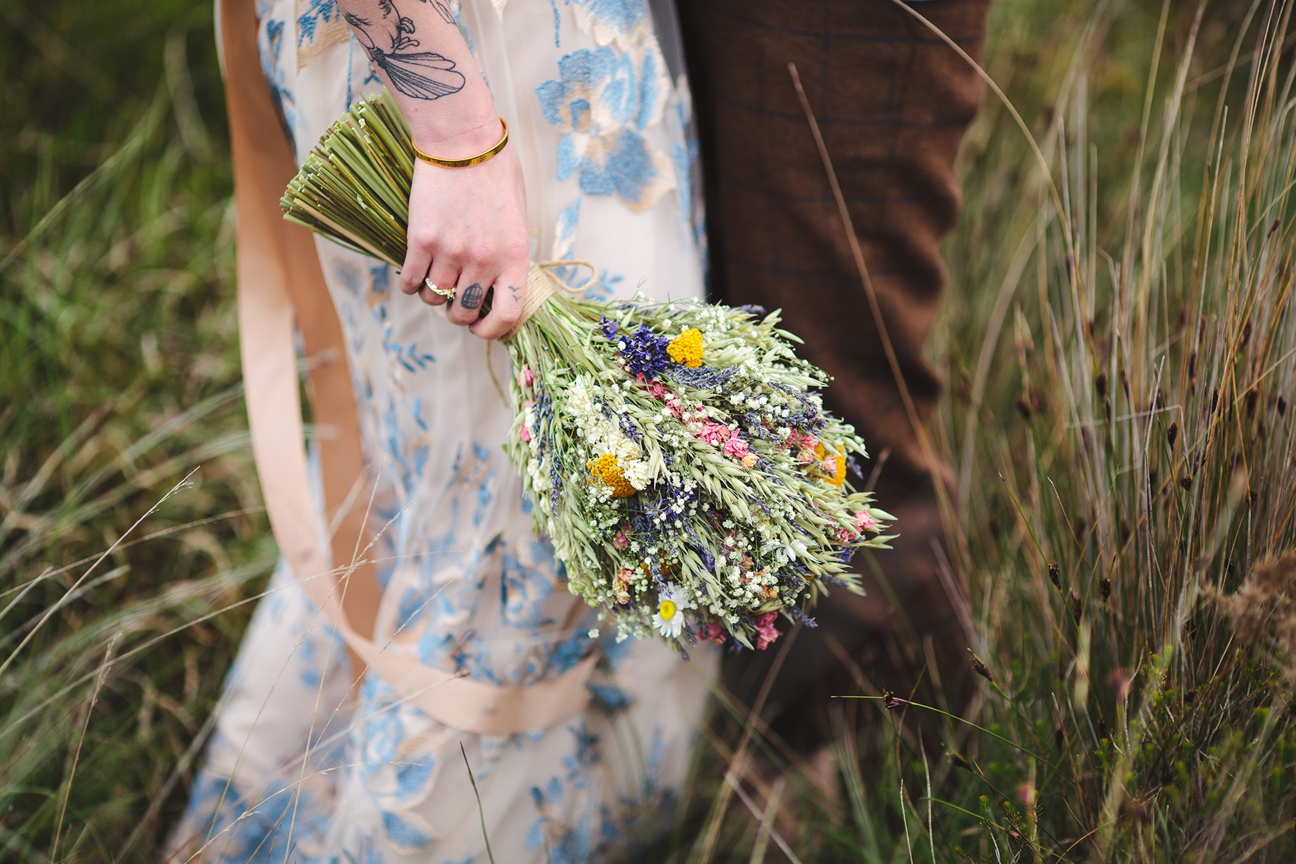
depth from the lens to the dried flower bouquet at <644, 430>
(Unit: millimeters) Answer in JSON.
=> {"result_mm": 601}
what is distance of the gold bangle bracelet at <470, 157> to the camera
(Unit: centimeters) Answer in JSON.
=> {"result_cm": 61.9}
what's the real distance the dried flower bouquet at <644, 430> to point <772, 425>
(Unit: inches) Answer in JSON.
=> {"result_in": 3.5}
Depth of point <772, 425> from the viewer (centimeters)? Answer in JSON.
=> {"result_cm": 62.0}
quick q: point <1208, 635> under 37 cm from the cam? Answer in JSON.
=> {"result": false}
